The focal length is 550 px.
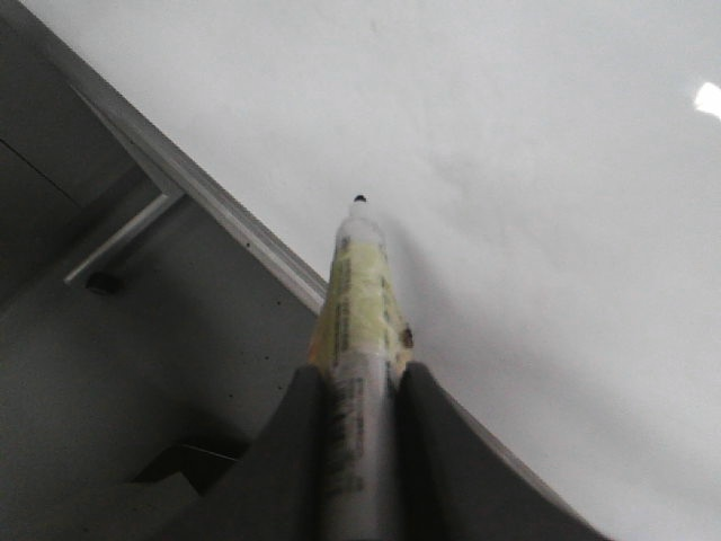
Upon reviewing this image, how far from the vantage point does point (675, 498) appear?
0.672ft

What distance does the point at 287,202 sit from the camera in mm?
279

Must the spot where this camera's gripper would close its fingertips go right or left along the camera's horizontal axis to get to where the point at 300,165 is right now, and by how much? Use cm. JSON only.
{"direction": "left", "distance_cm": 3.2}

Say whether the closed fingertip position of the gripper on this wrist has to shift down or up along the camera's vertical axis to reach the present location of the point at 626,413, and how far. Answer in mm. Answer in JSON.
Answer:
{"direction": "down", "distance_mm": 25}

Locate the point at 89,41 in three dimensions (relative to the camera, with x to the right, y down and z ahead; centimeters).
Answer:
(-16.6, -13.1, 33.6)

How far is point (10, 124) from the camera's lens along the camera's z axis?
0.92 meters

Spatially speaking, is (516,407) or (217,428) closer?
(516,407)

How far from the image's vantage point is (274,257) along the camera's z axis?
0.29 metres

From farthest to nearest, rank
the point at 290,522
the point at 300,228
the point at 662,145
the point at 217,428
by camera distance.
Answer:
the point at 217,428 > the point at 300,228 > the point at 662,145 > the point at 290,522

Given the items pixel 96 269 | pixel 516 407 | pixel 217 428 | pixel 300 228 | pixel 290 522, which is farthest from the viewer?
pixel 96 269

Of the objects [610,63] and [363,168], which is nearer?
[610,63]

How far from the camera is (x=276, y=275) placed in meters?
0.29

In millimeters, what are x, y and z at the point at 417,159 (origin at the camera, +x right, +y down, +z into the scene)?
(22, -41, 228)

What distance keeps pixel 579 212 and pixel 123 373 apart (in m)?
1.13

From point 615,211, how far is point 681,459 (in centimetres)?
9.3

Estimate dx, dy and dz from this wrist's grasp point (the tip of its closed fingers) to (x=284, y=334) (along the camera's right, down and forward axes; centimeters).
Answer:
(-16.7, 12.4, 102.1)

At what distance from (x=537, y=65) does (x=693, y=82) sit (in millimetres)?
47

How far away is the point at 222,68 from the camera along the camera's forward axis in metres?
0.28

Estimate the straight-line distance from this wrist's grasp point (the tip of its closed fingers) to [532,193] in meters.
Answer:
0.12

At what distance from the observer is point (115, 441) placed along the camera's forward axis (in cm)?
109.0

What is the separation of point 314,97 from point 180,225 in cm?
107.3

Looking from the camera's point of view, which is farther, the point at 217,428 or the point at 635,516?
the point at 217,428

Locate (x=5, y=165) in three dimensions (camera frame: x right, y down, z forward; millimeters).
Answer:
(-629, -164, 973)

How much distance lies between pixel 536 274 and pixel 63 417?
117.1 cm

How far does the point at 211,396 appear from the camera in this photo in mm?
1105

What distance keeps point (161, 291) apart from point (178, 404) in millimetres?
247

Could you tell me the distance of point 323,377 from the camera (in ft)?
0.35
